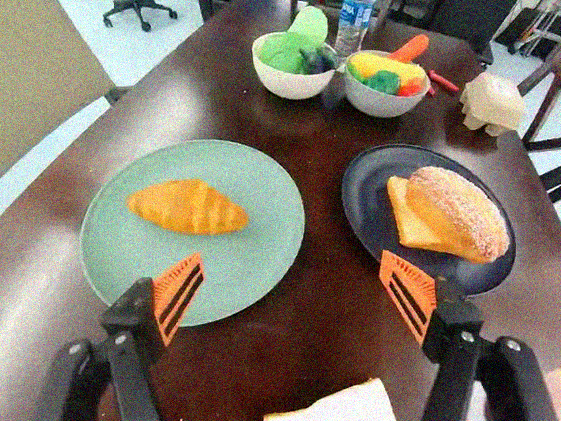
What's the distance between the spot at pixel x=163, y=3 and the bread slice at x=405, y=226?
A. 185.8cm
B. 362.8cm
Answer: B.
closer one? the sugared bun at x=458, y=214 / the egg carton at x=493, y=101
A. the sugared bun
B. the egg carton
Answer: A.
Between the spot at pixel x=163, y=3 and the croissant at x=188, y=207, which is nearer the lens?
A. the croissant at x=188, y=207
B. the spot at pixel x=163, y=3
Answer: A.
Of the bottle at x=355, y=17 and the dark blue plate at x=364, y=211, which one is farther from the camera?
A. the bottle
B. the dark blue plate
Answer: A.
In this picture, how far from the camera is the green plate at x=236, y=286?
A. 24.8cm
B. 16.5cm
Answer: A.
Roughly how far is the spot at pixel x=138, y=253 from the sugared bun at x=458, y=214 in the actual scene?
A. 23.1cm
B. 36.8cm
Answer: B.
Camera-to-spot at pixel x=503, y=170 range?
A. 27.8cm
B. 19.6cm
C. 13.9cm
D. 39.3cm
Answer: D.
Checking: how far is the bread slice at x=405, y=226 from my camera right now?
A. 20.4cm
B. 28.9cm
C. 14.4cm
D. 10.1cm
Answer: B.
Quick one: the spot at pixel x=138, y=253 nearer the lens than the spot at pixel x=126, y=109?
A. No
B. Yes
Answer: B.
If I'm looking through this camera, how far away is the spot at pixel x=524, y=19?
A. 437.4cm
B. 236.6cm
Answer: B.
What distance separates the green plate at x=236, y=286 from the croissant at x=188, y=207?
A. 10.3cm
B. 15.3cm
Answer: A.
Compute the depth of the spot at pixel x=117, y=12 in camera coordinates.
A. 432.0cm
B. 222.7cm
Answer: B.
